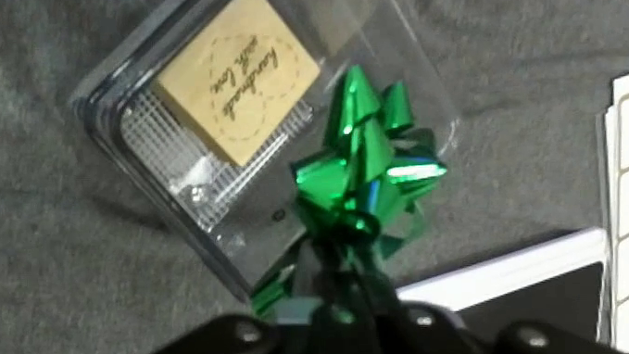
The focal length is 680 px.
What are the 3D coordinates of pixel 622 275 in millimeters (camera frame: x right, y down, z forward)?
(221, 73, 525)

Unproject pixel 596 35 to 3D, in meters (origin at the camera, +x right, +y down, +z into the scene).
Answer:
(0.170, -0.086, 0.450)

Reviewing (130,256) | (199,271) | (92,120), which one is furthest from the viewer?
(199,271)

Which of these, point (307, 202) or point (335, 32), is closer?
point (307, 202)

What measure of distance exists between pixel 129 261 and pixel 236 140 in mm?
83

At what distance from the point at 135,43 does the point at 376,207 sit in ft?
0.349

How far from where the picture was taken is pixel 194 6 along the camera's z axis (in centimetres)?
23.5

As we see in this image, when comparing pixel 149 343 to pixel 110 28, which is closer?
pixel 110 28

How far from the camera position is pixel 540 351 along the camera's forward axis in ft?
0.395

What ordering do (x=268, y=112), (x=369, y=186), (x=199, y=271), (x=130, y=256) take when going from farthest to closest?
(x=199, y=271)
(x=130, y=256)
(x=268, y=112)
(x=369, y=186)

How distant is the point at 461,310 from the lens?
420 millimetres

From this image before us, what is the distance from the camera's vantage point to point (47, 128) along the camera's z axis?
0.873 feet

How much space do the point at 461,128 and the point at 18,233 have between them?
0.250 metres

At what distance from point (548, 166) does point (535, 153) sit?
0.053 feet

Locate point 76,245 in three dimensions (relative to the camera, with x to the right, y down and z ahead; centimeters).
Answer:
(-10.2, 2.9, 28.1)

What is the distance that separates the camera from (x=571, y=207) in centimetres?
47.4

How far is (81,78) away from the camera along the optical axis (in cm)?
27.0

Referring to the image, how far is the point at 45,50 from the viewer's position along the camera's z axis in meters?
0.260

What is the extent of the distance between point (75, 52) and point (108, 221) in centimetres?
7.3

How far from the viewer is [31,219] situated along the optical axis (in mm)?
268

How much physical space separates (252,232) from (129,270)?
0.201 feet

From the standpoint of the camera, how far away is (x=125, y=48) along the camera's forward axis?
0.219 metres

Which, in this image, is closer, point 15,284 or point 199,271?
point 15,284
